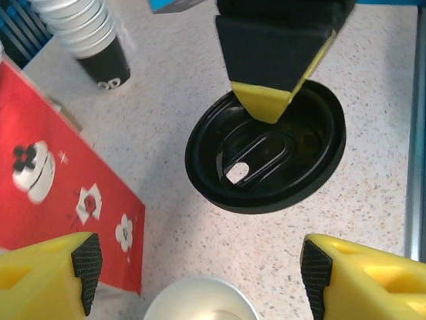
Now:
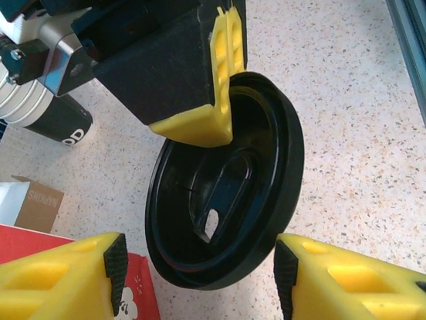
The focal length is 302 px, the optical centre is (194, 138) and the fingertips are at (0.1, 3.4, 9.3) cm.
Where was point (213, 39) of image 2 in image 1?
[319, 51]
